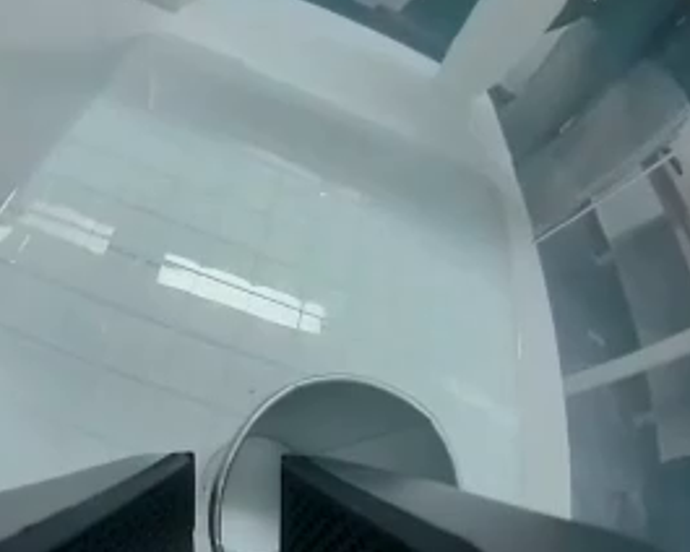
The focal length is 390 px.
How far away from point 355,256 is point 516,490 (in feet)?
0.682

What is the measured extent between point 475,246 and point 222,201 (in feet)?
0.737

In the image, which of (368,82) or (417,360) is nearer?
(417,360)

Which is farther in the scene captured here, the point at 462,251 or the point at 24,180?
the point at 462,251

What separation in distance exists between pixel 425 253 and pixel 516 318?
102mm

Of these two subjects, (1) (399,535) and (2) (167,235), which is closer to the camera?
(1) (399,535)

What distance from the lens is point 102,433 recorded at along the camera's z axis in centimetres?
17.0

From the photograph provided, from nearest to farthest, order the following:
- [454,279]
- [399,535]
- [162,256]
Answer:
[399,535], [162,256], [454,279]

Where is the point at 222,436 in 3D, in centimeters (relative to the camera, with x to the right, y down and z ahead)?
(-6.3, 8.8, 19.9)

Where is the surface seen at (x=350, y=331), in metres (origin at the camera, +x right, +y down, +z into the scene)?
(0.004, 0.037, 0.262)

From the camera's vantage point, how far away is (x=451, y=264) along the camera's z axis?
333 millimetres

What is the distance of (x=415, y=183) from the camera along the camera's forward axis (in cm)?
35.6

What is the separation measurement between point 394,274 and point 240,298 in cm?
12.0

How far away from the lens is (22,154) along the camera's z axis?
0.194 metres

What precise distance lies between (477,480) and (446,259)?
0.168m

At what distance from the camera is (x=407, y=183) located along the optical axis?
1.150 feet

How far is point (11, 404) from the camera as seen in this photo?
0.496 feet

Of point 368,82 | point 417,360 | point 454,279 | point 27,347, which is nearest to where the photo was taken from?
point 27,347

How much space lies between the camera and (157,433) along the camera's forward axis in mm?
184

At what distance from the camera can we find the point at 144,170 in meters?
0.237

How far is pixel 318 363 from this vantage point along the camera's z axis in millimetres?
243

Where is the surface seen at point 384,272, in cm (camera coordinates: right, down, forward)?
(2.9, -0.3, 29.6)

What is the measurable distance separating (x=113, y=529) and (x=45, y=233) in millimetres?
202
